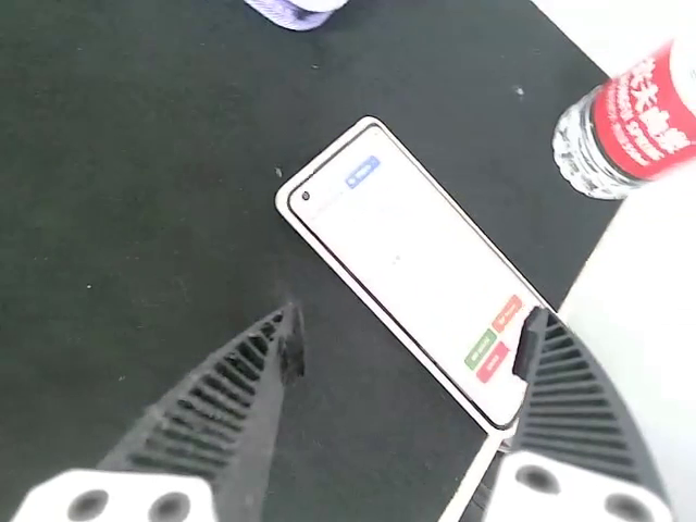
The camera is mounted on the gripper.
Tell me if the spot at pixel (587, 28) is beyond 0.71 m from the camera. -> No
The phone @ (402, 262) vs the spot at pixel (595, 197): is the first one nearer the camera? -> Yes
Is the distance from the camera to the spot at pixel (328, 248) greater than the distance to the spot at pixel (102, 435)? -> Yes
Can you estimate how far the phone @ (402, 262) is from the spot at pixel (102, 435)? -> 0.148 m
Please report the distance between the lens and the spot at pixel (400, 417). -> 0.230 m
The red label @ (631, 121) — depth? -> 0.246 m
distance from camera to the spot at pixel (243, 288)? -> 0.222 m
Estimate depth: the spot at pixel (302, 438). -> 0.215 m
